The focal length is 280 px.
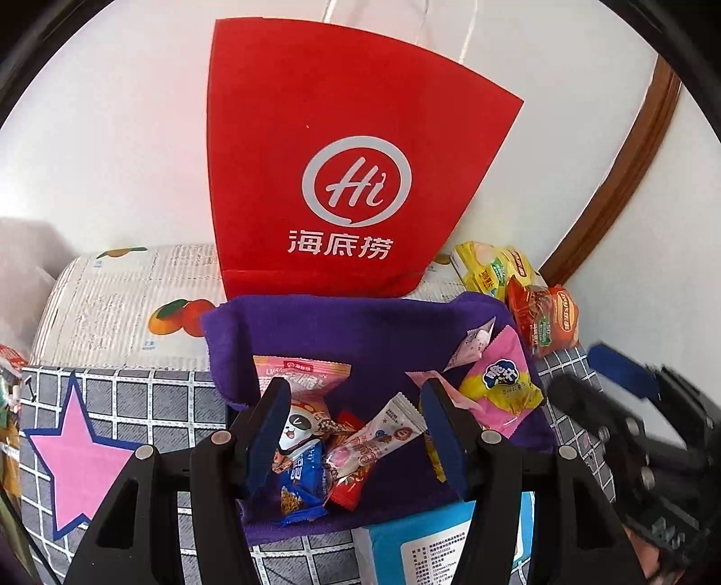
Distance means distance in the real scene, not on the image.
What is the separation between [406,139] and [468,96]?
0.060 metres

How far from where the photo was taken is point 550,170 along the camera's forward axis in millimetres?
344

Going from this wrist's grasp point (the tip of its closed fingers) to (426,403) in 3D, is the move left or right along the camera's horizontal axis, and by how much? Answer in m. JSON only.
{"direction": "right", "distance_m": 0.030}

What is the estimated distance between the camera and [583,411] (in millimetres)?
83

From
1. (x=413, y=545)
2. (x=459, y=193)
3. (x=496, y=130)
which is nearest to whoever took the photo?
(x=413, y=545)

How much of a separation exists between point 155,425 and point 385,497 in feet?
0.703

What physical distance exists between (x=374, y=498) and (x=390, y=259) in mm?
226

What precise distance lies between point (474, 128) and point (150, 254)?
0.390 metres

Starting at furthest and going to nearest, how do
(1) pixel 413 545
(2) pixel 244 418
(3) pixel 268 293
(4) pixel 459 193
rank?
(3) pixel 268 293 > (4) pixel 459 193 > (1) pixel 413 545 > (2) pixel 244 418

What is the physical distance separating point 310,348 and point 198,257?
0.634 feet

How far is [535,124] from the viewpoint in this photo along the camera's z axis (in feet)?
0.887

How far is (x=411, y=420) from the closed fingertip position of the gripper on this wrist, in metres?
0.076

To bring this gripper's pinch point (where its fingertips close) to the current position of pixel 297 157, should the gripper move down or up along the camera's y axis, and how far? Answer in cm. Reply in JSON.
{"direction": "up", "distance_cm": 14.2}

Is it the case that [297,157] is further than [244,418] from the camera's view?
Yes

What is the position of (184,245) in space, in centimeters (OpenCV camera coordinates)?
(-23.2, -9.2, 31.6)

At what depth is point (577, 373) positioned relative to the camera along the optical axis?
365 mm

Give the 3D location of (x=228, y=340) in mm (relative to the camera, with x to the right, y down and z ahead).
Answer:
(-110, 24, 220)

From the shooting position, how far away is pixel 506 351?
0.858ft

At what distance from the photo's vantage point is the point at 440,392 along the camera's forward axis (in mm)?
101

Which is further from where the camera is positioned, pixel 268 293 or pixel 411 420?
pixel 268 293

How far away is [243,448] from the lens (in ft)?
0.229

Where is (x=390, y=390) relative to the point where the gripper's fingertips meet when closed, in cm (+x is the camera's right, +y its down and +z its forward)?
(3.5, 4.3, 13.8)

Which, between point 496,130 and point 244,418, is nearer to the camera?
point 244,418

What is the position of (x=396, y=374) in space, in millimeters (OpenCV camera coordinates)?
(43, 64, 281)

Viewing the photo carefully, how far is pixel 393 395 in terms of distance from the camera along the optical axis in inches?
10.44

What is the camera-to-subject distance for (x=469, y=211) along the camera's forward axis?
15.70 inches

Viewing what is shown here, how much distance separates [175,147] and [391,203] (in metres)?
0.245
